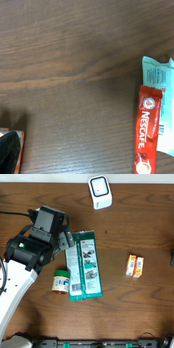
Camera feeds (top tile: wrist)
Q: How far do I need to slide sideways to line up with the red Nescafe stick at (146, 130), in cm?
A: right by 6.4
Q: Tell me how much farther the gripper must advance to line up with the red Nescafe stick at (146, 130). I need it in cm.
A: 8.6
